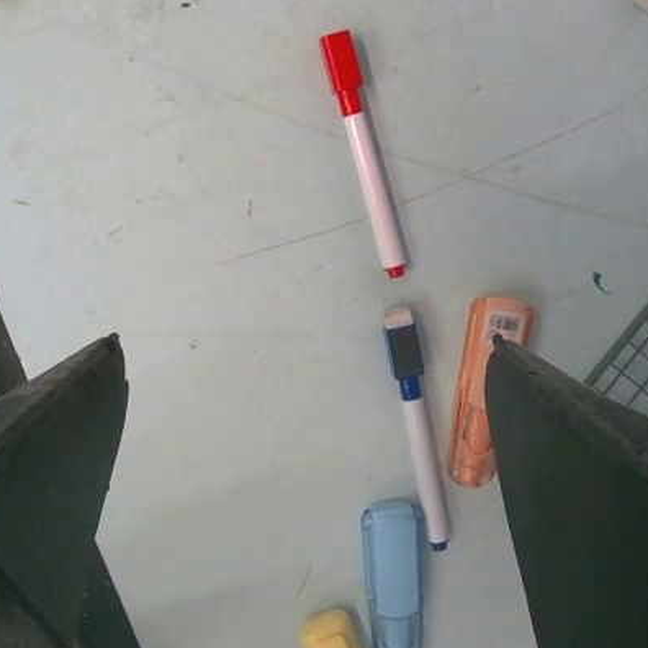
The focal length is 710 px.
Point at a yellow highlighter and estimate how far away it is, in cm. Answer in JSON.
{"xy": [337, 632], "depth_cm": 30.9}
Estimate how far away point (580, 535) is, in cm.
9.7
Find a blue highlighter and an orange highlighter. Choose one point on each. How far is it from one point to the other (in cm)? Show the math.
Blue highlighter: pixel (390, 524), depth ≈ 30.7 cm
Orange highlighter: pixel (501, 316), depth ≈ 30.2 cm
Difference in the image plane ≈ 10.2 cm
Depth difference = 30.7 − 30.2 = 0.5 cm
Total distance = √(difference in the image plane² + depth difference²) = √(10.2² + 0.5²) = 10.2 cm
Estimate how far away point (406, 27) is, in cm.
30.2
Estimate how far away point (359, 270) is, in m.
0.309
